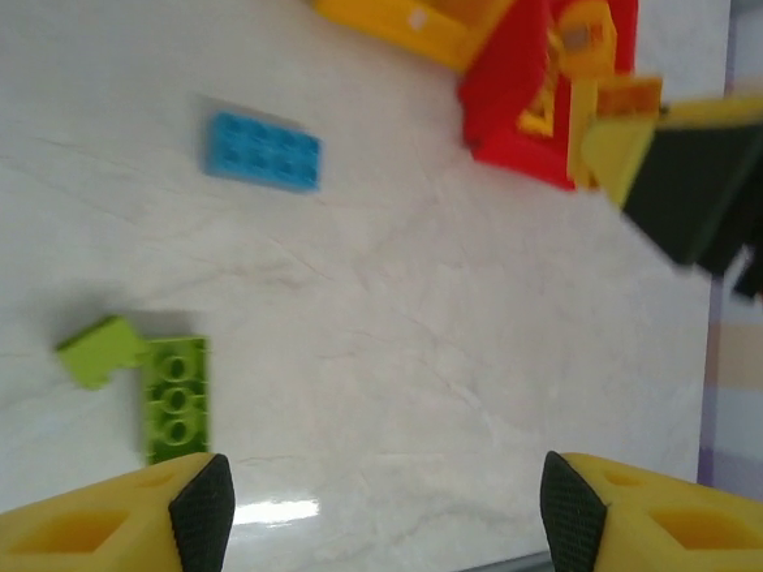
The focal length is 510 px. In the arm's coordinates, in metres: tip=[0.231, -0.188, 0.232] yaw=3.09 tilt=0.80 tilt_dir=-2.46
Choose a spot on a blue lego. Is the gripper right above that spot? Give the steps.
Blue lego: at (250, 149)
Spot straight below the gripper: (140, 375)
Error right in the picture ≈ 0.053 m
Error up in the picture ≈ 0.119 m
Picture right, in the arm's axes = (cos(yaw), sin(yaw)) = (cos(3.09), sin(3.09)) = (-0.999, 0.052)
Picture up, in the arm's axes = (-sin(yaw), cos(yaw)) = (-0.052, -0.999)
Move = error right * picture right + error up * picture up = 0.053 * (-0.999, 0.052) + 0.119 * (-0.052, -0.999) = (-0.059, -0.116) m
New position = tip + move = (0.231, -0.188) + (-0.059, -0.116) = (0.172, -0.304) m
Distance to move = sqrt((-0.059)^2 + (-0.116)^2) = 0.130 m
Lined up (within 0.02 m)? 0.130 >= 0.02, so no
